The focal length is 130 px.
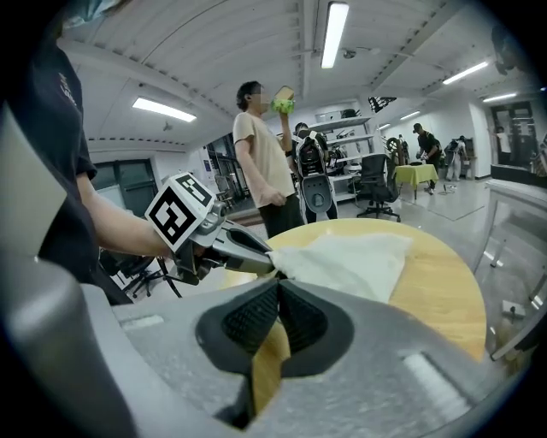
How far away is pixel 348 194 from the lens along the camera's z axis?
282.8cm

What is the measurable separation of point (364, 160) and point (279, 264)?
254.5cm

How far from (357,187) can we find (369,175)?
483mm

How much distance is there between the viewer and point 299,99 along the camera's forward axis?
269.3cm

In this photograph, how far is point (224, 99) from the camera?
2.15 m

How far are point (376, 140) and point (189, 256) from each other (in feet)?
13.45

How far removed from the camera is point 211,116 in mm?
2610

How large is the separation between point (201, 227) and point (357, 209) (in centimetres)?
282.0

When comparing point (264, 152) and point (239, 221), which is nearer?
point (264, 152)

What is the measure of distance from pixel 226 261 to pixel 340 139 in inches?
125.49

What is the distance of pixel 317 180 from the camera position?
1.50m

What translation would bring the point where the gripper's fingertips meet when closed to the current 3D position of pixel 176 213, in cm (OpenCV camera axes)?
(-10.8, -5.6, 2.3)

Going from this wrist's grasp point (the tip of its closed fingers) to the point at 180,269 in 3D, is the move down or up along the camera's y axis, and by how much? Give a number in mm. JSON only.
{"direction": "down", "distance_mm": 34}

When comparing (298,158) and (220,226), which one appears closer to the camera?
(220,226)

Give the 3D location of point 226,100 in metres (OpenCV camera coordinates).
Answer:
(-1.097, -2.541, 2.198)

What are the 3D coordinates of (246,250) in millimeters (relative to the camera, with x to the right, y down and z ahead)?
(-44, 51, 187)

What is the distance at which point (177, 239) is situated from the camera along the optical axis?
0.13 metres

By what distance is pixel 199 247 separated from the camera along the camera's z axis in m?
0.15

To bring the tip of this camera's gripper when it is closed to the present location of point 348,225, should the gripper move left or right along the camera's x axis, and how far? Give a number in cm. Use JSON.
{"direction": "right", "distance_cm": 28.5}

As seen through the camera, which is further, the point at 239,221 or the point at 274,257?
the point at 239,221

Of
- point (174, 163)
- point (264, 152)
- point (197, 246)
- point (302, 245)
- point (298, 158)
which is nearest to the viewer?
point (197, 246)

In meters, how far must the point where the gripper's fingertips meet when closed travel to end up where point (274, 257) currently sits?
0.10

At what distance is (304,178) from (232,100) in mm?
2627

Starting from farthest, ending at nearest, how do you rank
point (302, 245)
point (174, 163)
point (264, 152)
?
point (174, 163) → point (264, 152) → point (302, 245)

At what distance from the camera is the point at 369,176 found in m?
2.02

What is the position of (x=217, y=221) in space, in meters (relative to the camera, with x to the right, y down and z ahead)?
(-0.087, 0.009, 0.184)

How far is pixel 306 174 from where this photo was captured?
5.067ft
